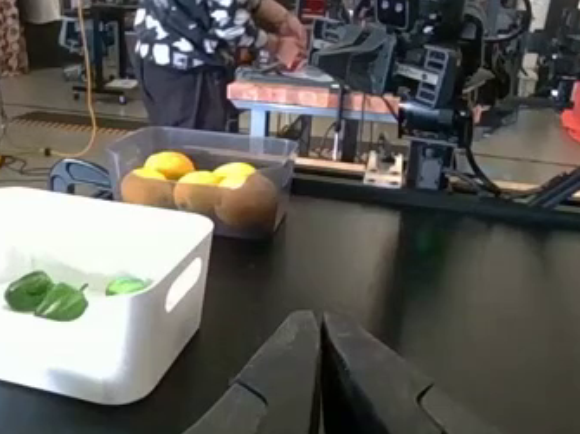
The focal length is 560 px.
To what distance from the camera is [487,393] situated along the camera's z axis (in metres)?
0.37

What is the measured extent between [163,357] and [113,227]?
0.13 meters

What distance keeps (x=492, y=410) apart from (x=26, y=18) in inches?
196.61

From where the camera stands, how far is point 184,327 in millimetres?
385

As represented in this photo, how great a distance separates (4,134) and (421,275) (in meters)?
4.22

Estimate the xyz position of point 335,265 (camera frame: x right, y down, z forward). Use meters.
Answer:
(0.043, 0.048, 0.546)

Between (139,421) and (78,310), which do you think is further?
(78,310)

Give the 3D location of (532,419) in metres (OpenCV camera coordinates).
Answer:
(0.153, 0.128, 0.352)

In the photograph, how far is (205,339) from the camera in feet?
1.35

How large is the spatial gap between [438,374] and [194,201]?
0.999 ft

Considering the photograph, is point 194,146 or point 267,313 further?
point 194,146

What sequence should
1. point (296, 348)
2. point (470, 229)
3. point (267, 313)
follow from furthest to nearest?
point (470, 229)
point (267, 313)
point (296, 348)

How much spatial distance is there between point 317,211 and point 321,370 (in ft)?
1.99

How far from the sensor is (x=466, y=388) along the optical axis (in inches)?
14.86

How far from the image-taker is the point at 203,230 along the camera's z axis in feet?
1.31

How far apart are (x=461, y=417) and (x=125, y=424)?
0.971 ft

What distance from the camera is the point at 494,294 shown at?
51.4 centimetres

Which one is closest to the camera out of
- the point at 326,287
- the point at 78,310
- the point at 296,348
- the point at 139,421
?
the point at 296,348

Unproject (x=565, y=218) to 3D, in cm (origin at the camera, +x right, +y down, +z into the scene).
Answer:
(33.9, 0.3, 70.2)

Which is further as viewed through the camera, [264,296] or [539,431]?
[264,296]

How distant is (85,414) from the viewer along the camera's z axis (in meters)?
0.32

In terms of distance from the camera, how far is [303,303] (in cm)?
47.4

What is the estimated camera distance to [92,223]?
1.430 feet
